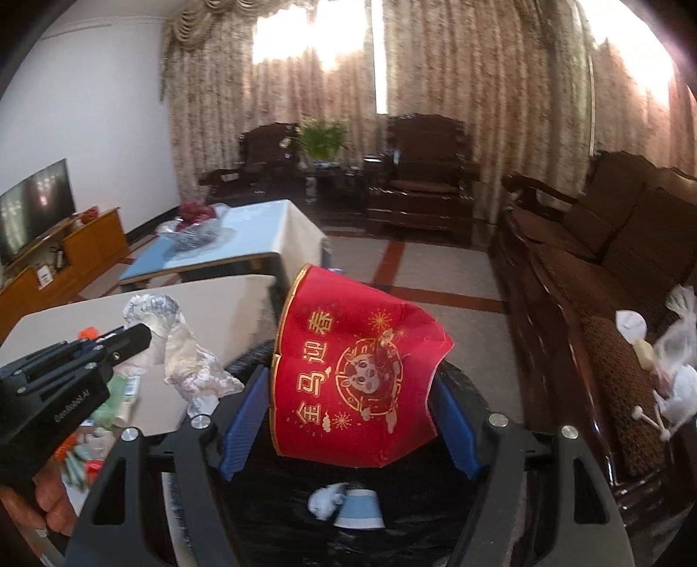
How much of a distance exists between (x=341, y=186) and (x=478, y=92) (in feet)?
5.236

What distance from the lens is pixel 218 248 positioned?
2.319ft

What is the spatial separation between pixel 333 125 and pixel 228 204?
117.3cm

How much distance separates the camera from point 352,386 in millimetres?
115

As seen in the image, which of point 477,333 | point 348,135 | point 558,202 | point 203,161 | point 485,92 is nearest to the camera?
point 477,333

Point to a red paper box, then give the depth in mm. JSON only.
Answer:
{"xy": [353, 375], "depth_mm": 116}

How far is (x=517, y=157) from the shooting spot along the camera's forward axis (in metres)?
1.869

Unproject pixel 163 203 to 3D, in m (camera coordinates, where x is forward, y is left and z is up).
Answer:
(2.979, 2.654, 1.338)

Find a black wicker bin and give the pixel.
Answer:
(462,384)

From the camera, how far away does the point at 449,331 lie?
1.090 metres

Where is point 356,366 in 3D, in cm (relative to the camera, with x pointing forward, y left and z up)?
(11.7, -0.4, -3.1)

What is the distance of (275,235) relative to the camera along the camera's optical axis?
2.443ft

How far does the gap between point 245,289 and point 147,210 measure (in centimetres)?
356.4

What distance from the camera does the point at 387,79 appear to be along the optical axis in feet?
6.102

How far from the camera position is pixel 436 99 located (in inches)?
72.82

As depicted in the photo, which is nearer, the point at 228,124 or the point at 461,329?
the point at 461,329

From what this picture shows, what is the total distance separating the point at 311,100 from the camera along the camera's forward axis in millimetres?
2136

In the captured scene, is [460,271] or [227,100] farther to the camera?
[227,100]

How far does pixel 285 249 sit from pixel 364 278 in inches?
30.87
